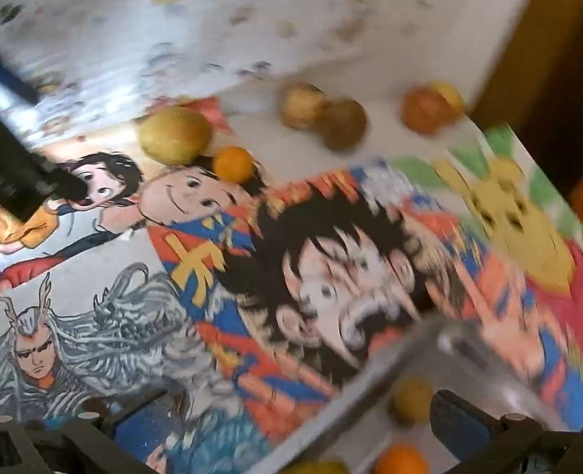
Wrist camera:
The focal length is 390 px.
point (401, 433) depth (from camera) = 23.2 cm.
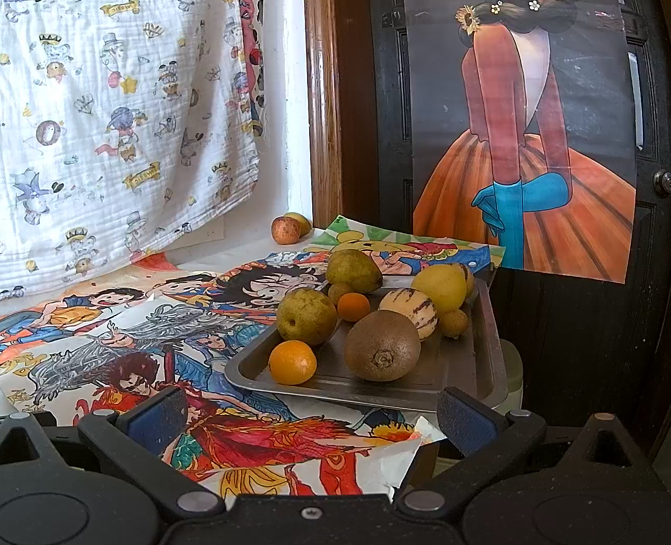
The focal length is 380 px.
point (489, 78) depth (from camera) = 83.3 cm.
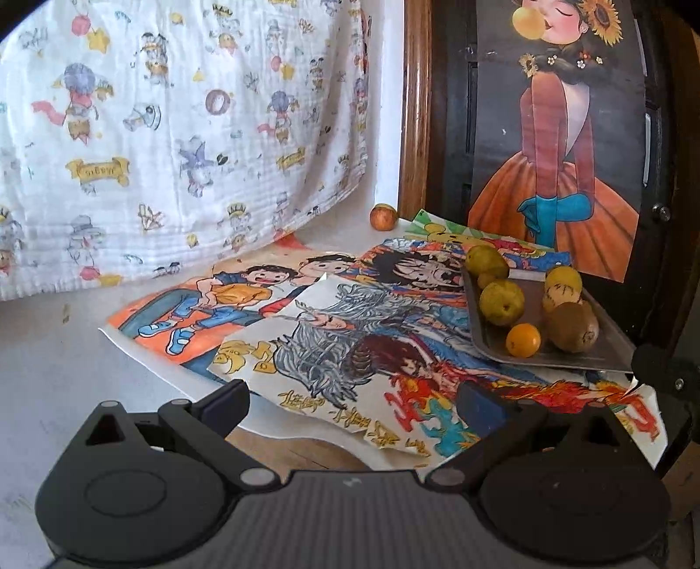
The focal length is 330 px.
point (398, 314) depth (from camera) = 34.9 cm.
